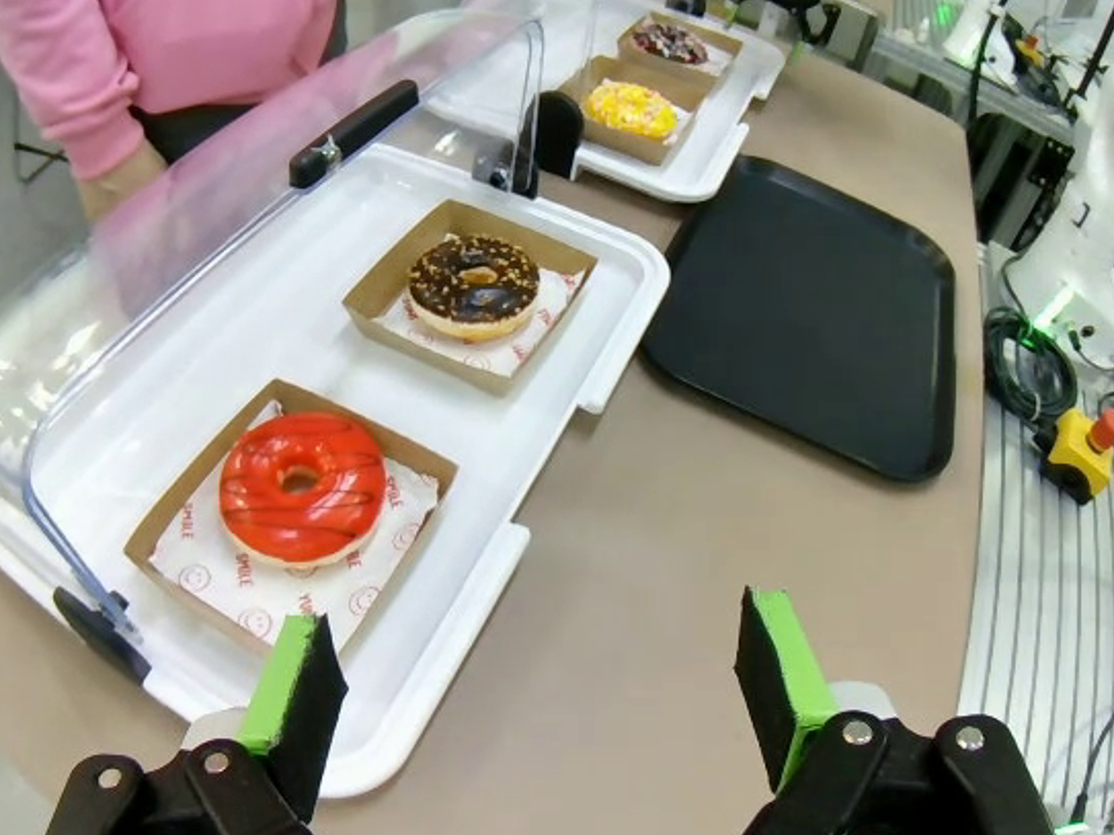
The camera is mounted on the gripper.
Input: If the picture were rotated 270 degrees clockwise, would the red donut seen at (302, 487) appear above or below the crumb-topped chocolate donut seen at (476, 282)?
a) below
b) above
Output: a
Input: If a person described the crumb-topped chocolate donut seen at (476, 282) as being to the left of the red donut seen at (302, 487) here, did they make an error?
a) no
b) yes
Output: b
